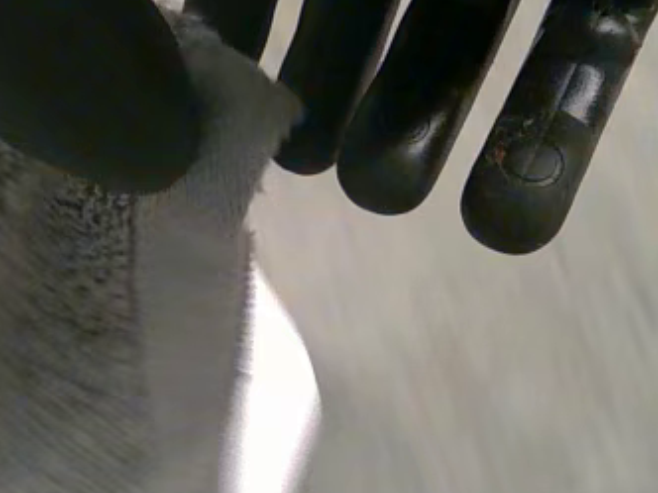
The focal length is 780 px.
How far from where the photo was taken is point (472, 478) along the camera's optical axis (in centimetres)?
65.5

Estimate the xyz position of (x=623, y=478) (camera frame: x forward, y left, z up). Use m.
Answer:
(0.637, -0.232, -0.184)

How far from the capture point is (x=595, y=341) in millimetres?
610

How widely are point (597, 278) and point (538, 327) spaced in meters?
0.058

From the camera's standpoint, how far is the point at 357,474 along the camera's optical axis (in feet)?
2.198

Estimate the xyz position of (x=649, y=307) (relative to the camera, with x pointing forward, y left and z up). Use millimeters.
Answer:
(597, -236, -45)

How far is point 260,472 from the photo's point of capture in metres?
0.485

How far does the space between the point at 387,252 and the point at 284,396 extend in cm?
14.0

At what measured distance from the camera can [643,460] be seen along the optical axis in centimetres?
63.0

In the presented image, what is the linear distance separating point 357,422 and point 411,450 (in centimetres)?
4.9

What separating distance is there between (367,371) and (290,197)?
0.512 ft

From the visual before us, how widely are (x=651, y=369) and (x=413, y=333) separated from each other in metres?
0.180

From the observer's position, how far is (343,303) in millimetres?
632

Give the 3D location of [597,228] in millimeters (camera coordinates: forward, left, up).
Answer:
(587, -196, 13)

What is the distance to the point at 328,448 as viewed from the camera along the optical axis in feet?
2.190

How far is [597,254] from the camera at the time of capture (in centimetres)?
59.2

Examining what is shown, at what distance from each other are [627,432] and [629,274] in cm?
12.9

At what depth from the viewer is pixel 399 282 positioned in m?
0.621
